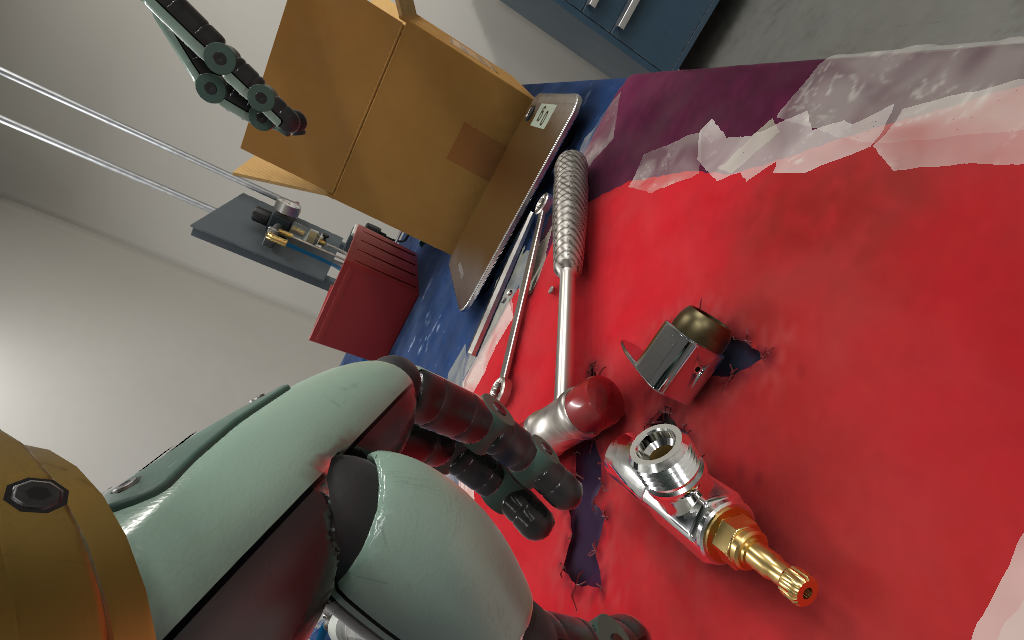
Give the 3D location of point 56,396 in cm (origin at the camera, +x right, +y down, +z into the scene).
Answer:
(-125.0, 21.0, 137.0)

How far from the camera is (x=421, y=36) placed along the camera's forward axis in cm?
53.5

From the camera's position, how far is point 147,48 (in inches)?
75.96

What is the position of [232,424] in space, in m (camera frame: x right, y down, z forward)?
(-0.041, 0.015, 0.074)

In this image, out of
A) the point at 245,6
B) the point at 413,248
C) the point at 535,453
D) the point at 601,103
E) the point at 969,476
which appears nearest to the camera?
the point at 969,476

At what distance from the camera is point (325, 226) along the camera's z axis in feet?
7.617

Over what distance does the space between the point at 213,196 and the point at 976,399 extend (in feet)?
8.422

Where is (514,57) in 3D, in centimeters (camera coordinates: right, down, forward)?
(1.1, -114.5, 217.8)

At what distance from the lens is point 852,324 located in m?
0.143

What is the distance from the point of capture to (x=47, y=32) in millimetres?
1855

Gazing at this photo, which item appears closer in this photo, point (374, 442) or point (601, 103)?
point (374, 442)

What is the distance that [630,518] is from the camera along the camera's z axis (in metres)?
0.190

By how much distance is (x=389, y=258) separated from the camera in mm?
874

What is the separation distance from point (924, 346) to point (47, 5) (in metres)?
2.732

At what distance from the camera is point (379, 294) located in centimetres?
78.5

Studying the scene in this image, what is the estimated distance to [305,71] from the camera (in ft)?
1.778

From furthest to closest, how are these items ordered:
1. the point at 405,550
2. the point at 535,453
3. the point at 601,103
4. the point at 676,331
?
1. the point at 601,103
2. the point at 676,331
3. the point at 535,453
4. the point at 405,550

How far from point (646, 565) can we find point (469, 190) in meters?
0.527

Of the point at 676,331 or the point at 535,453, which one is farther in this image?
the point at 676,331

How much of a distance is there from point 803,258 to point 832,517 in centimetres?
8.3

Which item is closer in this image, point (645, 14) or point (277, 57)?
point (277, 57)

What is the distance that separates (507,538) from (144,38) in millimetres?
2478

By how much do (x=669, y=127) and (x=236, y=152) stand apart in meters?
2.315
